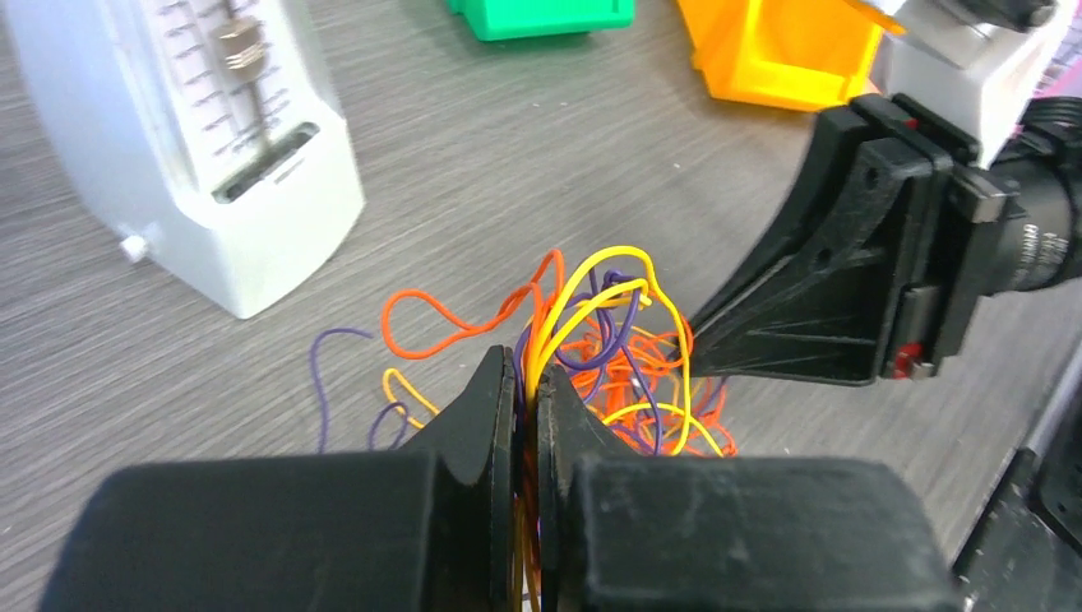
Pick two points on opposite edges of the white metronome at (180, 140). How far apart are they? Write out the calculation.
Real span ≈ 12.0 cm
Endpoints: (72, 178), (332, 89)
Apparent span = √((332 - 72)² + (178 - 89)²) = 275 px
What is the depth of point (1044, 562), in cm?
32.9
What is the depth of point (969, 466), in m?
0.347
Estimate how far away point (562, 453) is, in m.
0.082
